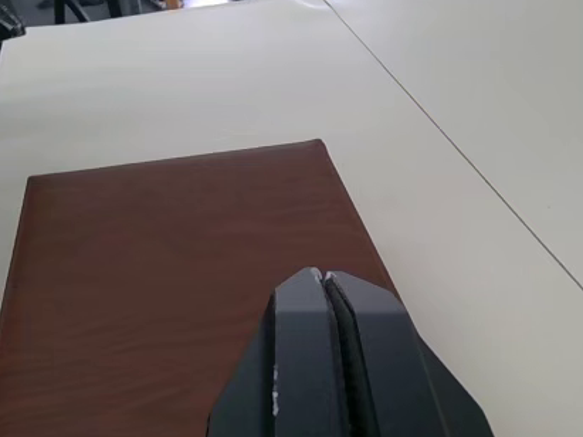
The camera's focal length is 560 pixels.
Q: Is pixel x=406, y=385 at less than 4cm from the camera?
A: no
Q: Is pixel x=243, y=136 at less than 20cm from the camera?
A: no
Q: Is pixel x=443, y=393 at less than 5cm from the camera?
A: no
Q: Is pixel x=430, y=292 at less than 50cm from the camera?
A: yes
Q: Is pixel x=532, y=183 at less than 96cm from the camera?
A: yes
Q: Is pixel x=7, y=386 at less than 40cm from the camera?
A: yes
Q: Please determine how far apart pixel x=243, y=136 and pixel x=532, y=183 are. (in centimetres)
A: 23.1cm
